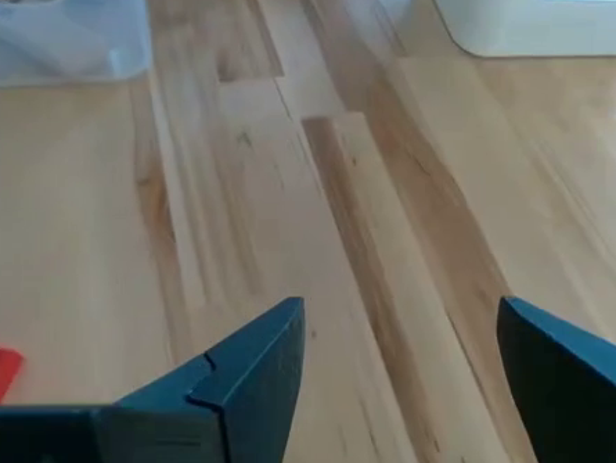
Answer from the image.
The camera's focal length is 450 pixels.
The camera's distance to the spot at pixel 576,453 comes out to 7 centimeters.
The distance from the camera to the spot at pixel 208,388 is 7 centimeters.
The distance from the spot at pixel 576,453 to the spot at pixel 68,384 is 21 centimeters.
The estimated distance from the spot at pixel 56,22 to the spot at pixel 82,268 is 13 centimeters.
As the crow flies, the spot at pixel 447,117 to the spot at pixel 208,388 is 29 centimeters.
Out of the spot at pixel 56,22 and the spot at pixel 68,384, the one further from the camera is the spot at pixel 56,22.
